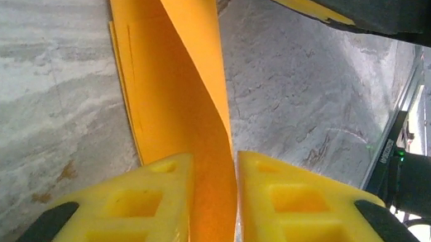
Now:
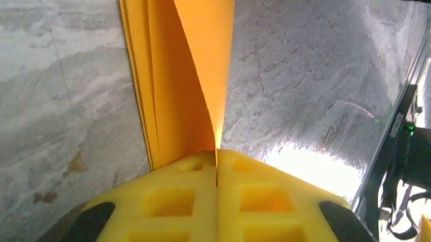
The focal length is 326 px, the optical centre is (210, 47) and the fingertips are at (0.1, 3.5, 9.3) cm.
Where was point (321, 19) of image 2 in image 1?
[296, 49]
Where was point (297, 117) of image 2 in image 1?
[275, 139]
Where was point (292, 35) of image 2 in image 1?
[267, 63]
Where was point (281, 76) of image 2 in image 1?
[257, 101]
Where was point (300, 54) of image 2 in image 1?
[276, 80]
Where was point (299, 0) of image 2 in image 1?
[273, 32]
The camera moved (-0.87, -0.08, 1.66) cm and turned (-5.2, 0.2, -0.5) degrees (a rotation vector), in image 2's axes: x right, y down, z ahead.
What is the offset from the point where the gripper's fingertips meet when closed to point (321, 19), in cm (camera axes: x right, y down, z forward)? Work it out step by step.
Same point in image 1: (296, 49)
Lens distortion: small
Corrected for the turn = (296, 49) rotated by (5.2, -0.2, 0.5) degrees = (295, 20)
Shift in x = 295 − 321 = -26 px
Pixels from centre = 295 − 210 = 85 px
Depth = (focal length × move right − pixels from centre × move ahead) ÷ shift = (326 × (-0.87) − 85 × 1.66) ÷ (-26) = (-283.62 − 141.1) ÷ (-26) = -424.72 ÷ (-26) = 16.3 cm
Right of the camera = (x − centre x) × depth ÷ focal length = (321 − 210) × 16.3 ÷ 326 = 5.6 cm
Down from the camera = (y − centre y) × depth ÷ focal length = (19 − 47) × 16.3 ÷ 326 = -1.4 cm
Offset = (right, down, depth) − fingertips = (5.6, -1.4, 16.3) − (0.1, 3.5, 9.3) = (5.5, -4.9, 7.0) cm
Between the fingers? no
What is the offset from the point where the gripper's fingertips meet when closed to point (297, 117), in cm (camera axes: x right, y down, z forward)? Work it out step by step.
Same point in image 1: (275, 139)
Lens distortion: small
Corrected for the turn = (275, 139) rotated by (5.2, -0.2, 0.5) degrees = (272, 108)
Shift in x = 272 − 297 = -25 px
Pixels from centre = 272 − 210 = 62 px
Depth = (focal length × move right − pixels from centre × move ahead) ÷ shift = (326 × (-0.87) − 62 × 1.66) ÷ (-25) = (-283.62 − 102.92) ÷ (-25) = -386.54 ÷ (-25) = 15.5 cm
Right of the camera = (x − centre x) × depth ÷ focal length = (297 − 210) × 15.5 ÷ 326 = 4.1 cm
Down from the camera = (y − centre y) × depth ÷ focal length = (117 − 47) × 15.5 ÷ 326 = 3.3 cm
Offset = (right, down, depth) − fingertips = (4.1, 3.3, 15.5) − (0.1, 3.5, 9.3) = (4.0, -0.2, 6.2) cm
Between the fingers? no
